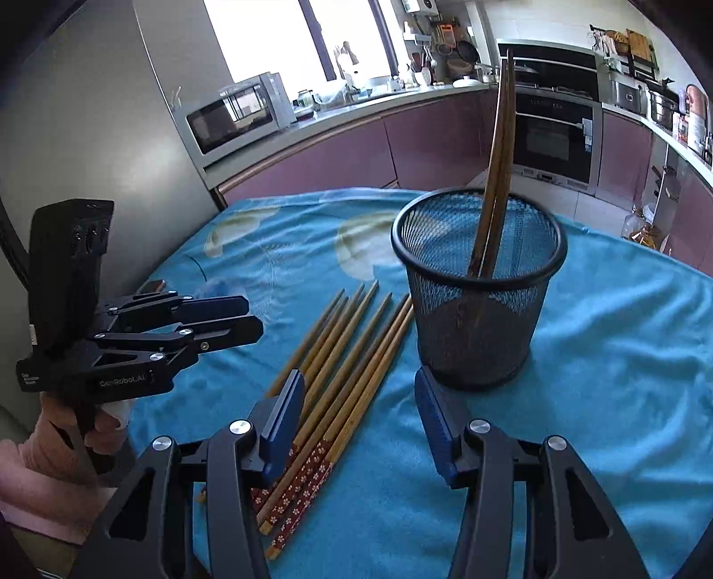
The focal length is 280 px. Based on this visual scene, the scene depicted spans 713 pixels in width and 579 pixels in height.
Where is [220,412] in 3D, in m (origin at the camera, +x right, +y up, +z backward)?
(-0.116, -0.087, -0.198)

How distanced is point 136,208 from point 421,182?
1254 millimetres

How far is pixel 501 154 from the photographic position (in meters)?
0.122

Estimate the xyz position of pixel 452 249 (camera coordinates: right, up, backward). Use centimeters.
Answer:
(5.9, 3.7, -16.0)

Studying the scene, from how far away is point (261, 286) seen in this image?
300 millimetres

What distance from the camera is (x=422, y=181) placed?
1283mm

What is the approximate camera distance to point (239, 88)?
0.632 metres

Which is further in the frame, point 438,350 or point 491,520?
point 438,350

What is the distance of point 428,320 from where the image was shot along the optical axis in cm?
14.3

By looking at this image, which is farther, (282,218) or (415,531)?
(282,218)

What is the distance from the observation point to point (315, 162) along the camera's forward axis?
0.814 meters

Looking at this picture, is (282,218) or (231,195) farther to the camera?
(231,195)

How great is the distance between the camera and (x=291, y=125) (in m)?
0.865

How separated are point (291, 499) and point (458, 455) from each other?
0.124m

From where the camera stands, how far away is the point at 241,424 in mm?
77

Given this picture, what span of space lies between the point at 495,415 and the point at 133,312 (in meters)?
0.256

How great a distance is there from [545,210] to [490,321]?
0.233 feet
